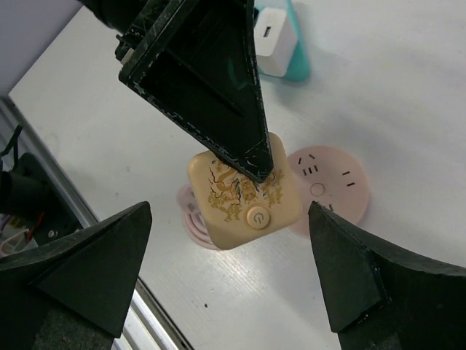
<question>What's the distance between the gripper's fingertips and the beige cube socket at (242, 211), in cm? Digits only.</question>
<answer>1.0</answer>
